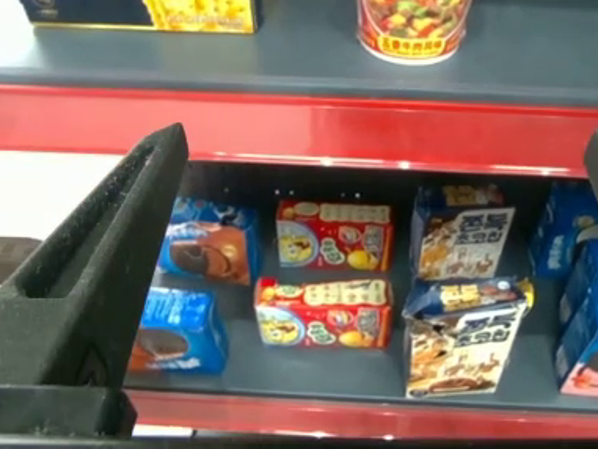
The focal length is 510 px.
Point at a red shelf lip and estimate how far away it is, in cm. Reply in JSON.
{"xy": [245, 127], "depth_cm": 30.2}
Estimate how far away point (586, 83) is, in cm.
31.6
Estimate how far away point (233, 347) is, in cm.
61.3
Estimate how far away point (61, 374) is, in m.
0.070
